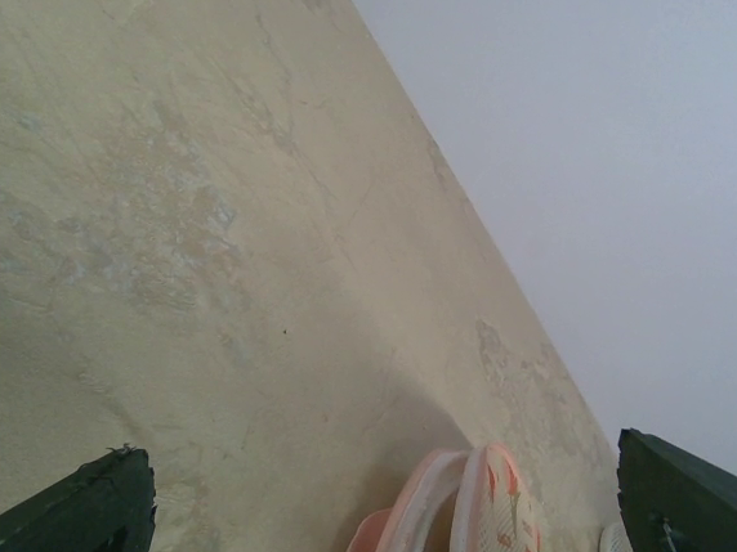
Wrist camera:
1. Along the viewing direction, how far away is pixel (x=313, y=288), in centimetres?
Roughly 31.0 centimetres from the viewpoint.
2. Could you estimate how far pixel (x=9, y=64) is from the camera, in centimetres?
It's roughly 20.4 centimetres from the lens.
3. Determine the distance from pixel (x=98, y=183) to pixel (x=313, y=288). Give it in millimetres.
That's roughly 133 millimetres.
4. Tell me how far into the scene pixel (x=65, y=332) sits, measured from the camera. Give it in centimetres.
About 18.3 centimetres from the camera.
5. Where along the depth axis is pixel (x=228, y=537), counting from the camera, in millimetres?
About 203 millimetres.
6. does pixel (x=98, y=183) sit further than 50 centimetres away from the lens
No
